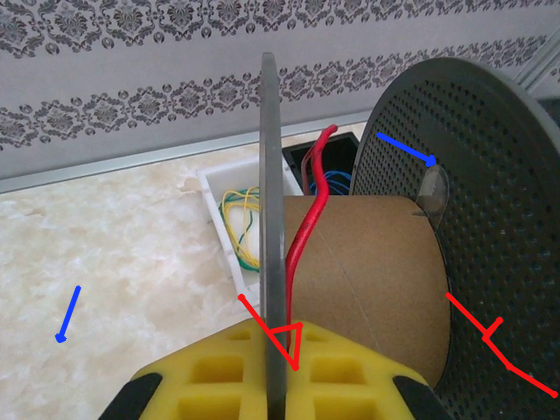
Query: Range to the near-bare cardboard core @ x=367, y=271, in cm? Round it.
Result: 11
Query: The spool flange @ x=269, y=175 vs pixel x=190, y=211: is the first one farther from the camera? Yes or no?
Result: No
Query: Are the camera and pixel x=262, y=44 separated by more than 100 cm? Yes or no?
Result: No
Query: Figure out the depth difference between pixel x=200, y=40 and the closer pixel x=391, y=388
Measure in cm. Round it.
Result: 39
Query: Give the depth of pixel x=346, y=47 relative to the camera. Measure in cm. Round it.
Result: 54
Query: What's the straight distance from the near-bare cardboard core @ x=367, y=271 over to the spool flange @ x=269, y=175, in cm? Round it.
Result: 6
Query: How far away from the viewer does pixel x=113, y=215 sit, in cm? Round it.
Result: 49
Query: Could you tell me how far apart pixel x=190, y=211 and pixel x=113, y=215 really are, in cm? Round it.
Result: 11
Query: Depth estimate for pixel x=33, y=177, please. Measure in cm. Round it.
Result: 52
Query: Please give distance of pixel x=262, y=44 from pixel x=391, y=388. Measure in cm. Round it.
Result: 50
